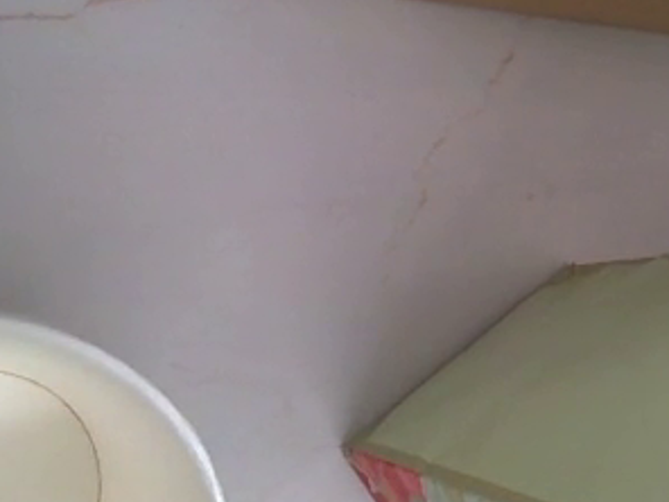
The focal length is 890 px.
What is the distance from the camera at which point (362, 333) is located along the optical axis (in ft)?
0.965

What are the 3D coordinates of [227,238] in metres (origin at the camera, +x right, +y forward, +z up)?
(-0.033, 0.280, 0.004)

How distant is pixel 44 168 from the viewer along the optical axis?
0.862ft

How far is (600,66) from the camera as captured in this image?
1.099ft

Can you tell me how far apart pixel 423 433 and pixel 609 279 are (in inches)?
3.05

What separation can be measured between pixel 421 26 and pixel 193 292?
0.399 ft

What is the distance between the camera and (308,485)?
0.285m

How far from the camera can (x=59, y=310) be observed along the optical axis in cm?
26.2

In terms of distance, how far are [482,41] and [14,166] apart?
16.3cm

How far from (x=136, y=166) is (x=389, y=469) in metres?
0.116

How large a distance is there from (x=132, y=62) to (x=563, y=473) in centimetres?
17.5

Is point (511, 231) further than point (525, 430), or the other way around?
point (511, 231)

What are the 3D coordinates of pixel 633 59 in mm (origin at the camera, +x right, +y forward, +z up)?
(119, 341, 76)

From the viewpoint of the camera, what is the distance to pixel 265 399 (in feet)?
0.922

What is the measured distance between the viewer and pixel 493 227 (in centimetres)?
31.4

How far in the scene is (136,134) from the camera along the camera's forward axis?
0.894 feet

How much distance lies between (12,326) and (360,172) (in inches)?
6.60

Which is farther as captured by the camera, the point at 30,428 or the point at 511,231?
the point at 511,231

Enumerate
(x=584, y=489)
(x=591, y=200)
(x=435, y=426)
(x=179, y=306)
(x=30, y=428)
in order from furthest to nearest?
(x=591, y=200), (x=179, y=306), (x=435, y=426), (x=30, y=428), (x=584, y=489)

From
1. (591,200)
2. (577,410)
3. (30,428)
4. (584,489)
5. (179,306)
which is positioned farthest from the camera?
(591,200)

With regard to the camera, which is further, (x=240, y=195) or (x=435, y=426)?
(x=240, y=195)

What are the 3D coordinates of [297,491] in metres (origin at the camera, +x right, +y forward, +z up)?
(-0.011, 0.283, -0.076)

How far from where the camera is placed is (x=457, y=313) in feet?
1.006
